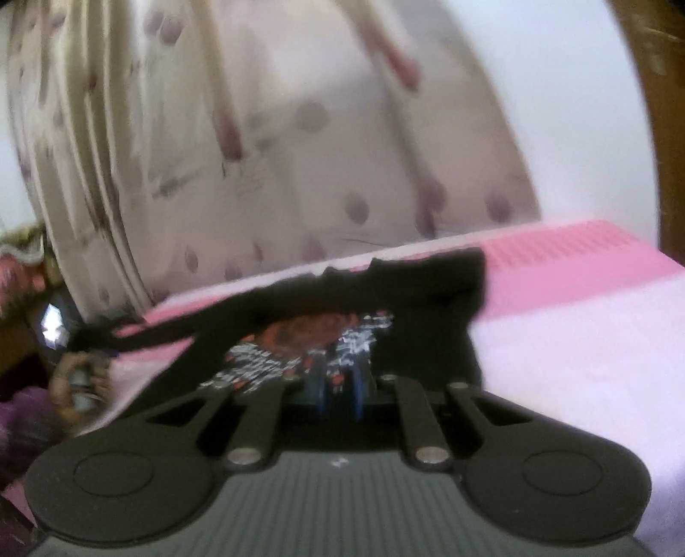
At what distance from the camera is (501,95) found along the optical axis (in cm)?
50.5

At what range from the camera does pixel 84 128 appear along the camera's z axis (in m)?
0.740

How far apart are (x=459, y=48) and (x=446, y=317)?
0.536m

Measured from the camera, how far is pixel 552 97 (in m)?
0.474

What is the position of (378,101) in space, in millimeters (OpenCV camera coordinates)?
(85, -372, 590)

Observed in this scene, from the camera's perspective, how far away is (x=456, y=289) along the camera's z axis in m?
0.393

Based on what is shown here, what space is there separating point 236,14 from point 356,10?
303 millimetres

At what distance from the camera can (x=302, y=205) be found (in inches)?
28.71

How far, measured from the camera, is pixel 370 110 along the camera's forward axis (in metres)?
0.603

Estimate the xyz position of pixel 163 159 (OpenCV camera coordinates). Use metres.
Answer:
(-0.489, -0.336, 0.752)

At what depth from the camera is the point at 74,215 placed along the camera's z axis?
899 mm

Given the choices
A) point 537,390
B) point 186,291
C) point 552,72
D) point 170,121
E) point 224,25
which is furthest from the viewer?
point 186,291

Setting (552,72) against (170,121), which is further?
(170,121)

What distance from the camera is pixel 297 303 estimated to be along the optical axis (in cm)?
50.6

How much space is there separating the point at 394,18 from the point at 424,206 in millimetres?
422

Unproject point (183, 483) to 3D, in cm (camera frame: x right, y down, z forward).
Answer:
(-2.7, 3.6, 4.3)

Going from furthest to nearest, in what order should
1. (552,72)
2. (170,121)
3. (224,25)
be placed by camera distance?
(170,121), (224,25), (552,72)

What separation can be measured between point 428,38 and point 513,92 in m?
0.205

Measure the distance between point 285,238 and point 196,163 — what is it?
318 mm

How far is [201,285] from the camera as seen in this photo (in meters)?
0.890

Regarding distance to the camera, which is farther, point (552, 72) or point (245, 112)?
point (245, 112)

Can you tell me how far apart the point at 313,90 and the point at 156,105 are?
0.474 meters

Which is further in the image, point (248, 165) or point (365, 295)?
point (248, 165)
